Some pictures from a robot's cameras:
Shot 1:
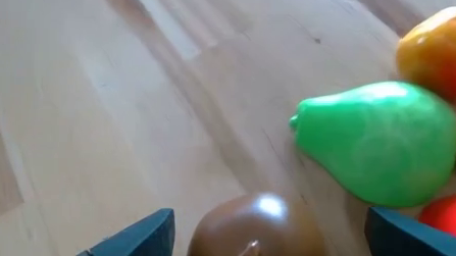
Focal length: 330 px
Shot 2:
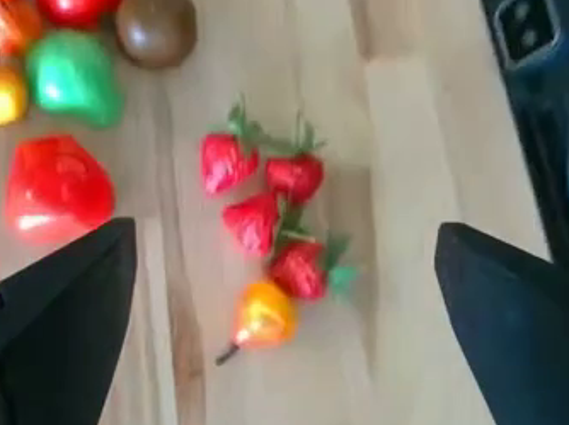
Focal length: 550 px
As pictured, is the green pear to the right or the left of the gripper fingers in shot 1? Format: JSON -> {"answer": "right"}
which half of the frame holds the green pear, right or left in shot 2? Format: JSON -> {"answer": "left"}
